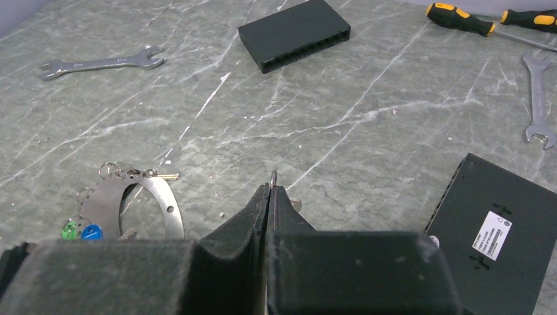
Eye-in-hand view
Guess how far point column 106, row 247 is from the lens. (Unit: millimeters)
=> Around 33 mm.
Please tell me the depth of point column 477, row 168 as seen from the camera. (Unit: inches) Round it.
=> Around 12 in.
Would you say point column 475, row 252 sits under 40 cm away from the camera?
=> Yep.
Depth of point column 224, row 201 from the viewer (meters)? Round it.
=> Around 0.35 m.
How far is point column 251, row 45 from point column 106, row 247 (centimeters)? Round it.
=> Around 46 cm.
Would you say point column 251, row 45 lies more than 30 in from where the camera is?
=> Nope.
